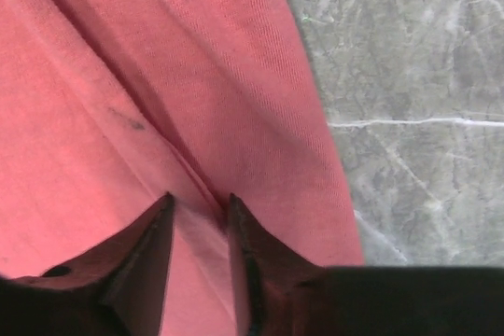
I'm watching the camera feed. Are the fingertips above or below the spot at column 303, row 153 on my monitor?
below
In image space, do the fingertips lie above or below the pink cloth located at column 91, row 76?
below
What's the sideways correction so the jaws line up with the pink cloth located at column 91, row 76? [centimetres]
3 left
